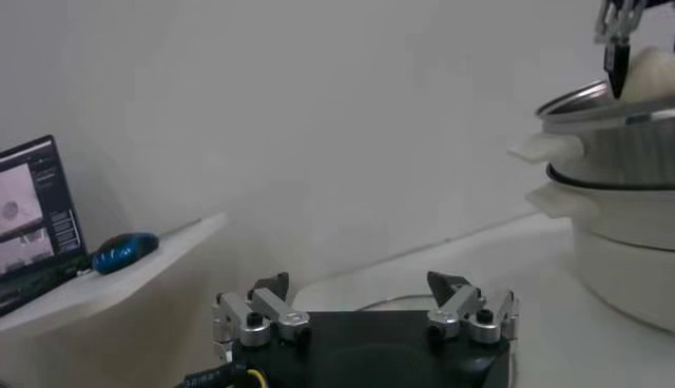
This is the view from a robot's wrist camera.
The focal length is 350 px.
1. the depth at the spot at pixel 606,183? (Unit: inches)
~12.2 inches
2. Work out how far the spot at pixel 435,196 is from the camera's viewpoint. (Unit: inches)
~26.4 inches
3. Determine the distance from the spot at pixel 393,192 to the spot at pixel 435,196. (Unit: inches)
~3.1 inches
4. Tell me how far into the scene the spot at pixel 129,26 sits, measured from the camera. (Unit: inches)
~25.4 inches
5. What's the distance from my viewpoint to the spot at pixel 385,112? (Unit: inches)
~25.4 inches
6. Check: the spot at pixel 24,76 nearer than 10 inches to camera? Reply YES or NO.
NO
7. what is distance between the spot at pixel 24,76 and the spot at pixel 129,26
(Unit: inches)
~9.6 inches
